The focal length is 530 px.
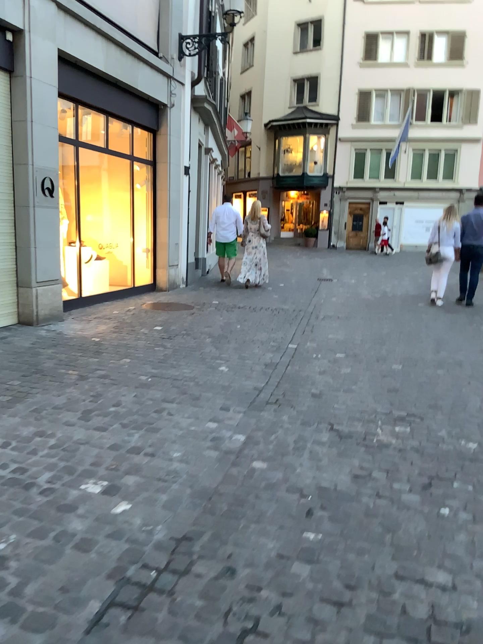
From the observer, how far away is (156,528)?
2301 millimetres

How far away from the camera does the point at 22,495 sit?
250 centimetres

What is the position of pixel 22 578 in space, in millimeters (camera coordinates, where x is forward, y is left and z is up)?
(1953, 796, -964)

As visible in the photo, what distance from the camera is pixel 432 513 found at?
2.43 m

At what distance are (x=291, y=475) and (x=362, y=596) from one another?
0.93 metres

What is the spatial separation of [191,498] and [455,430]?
1.81m

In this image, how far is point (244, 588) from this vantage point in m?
1.93

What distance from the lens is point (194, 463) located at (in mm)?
2928

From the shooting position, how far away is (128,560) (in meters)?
2.08

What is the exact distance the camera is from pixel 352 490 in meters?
2.63

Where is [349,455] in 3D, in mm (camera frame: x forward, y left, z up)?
(3025, -618, -795)

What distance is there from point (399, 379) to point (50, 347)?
3133mm

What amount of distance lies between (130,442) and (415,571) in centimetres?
173

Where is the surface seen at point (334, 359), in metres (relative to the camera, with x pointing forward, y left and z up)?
(4.98, -0.88, -0.42)

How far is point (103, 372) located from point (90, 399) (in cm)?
64

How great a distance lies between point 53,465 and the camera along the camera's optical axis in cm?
281

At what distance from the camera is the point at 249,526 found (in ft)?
7.64
